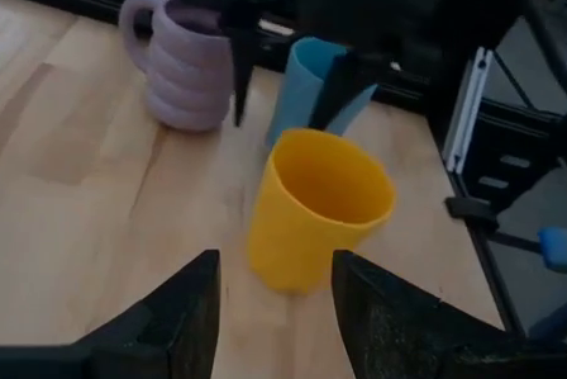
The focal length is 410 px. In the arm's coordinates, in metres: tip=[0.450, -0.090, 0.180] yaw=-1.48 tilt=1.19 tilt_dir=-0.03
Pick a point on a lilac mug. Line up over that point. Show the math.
Lilac mug: at (179, 62)
Where the gripper would land: below the image
Offset right in the image ≈ -0.047 m
Offset up in the image ≈ 0.271 m
Image right, in the arm's axes = (cos(yaw), sin(yaw)) = (cos(-1.48), sin(-1.48)) = (0.091, -0.996)
Image up, in the arm's axes = (-sin(yaw), cos(yaw)) = (0.996, 0.091)
Move = offset right × image right + offset up × image up = -0.047 × (0.091, -0.996) + 0.271 × (0.996, 0.091) = (0.266, 0.071) m
Goal = tip + move = (0.450, -0.090) + (0.266, 0.071) = (0.716, -0.019) m
Length of the move = √(0.266² + 0.071²) = 0.275 m
Lined up to begin with (within 0.02 m)? 0.275 ≥ 0.02, so no
